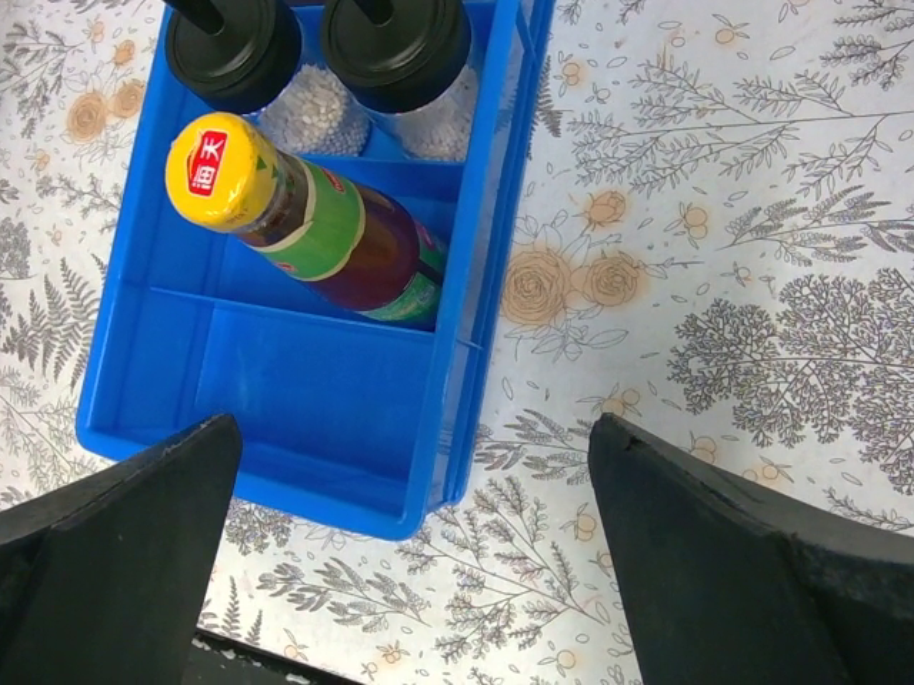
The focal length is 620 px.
How much does the wrist need to advance for the fingertips to be even with the sauce bottle located at 322,224? Answer in a sentence.
Along the gripper's pointing direction, the sauce bottle located at 322,224 lies ahead of the fingertips by 8.3 cm.
Which way must you shift to be aligned with the sauce bottle located at 322,224: left or right? Answer in a sentence.
To line up with the sauce bottle located at 322,224, the gripper must shift left.
